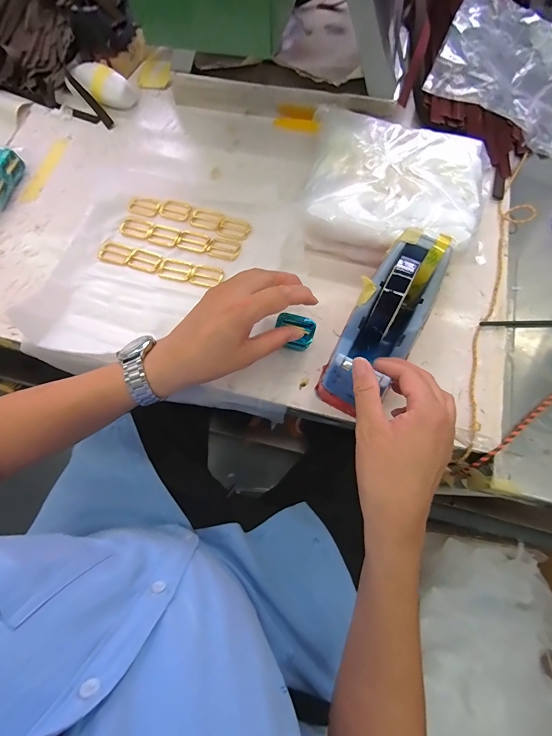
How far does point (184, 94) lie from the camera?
0.589 meters

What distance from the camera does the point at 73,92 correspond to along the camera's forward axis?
61.2cm

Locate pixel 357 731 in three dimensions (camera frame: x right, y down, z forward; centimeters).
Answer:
(6.4, 28.8, 27.3)

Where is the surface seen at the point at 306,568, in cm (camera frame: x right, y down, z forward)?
(3.9, 26.1, 44.8)

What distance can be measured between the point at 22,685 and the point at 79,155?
0.668m

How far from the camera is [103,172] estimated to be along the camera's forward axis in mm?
545

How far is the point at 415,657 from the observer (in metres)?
0.276

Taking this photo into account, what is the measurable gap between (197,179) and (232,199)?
72 mm

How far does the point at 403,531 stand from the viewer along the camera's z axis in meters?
0.256

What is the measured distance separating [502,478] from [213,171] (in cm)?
58.0

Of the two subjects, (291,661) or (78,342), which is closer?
(291,661)

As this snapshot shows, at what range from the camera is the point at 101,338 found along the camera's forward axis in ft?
1.477

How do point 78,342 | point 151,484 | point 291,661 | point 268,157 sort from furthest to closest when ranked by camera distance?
point 268,157
point 151,484
point 78,342
point 291,661

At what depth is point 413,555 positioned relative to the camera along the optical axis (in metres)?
0.263

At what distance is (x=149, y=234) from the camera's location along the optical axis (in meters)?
0.508

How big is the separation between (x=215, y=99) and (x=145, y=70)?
169 mm

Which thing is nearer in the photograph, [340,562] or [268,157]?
[340,562]

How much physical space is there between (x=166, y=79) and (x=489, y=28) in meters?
0.539

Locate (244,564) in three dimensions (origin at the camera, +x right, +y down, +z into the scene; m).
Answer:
(-0.040, 0.247, 0.435)

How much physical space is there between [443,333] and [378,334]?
0.127 meters

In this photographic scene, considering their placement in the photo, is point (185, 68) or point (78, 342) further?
point (185, 68)

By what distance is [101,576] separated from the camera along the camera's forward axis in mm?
264

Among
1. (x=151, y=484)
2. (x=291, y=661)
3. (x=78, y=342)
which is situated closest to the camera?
(x=291, y=661)
